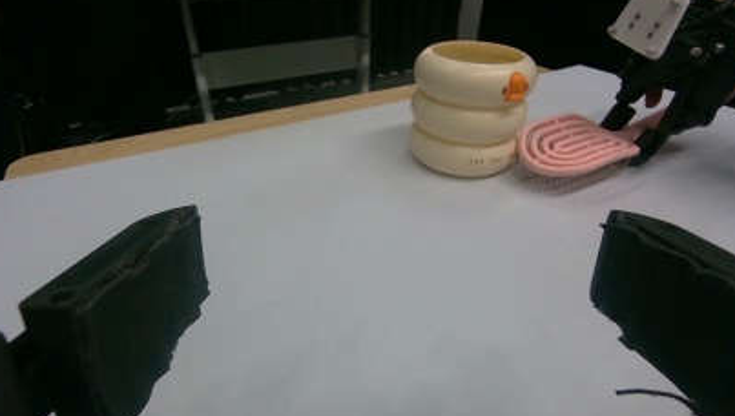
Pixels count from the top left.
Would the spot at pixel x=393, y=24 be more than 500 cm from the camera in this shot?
no
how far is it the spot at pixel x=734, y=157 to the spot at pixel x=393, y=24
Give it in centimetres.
roughly 213.5 cm
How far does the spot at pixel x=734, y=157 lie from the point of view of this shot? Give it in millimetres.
Somewhere near 406 mm.
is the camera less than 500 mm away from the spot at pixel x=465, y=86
yes
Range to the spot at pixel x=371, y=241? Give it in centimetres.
Estimated at 28.5 cm.
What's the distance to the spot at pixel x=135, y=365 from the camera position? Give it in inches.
Around 2.5 in.
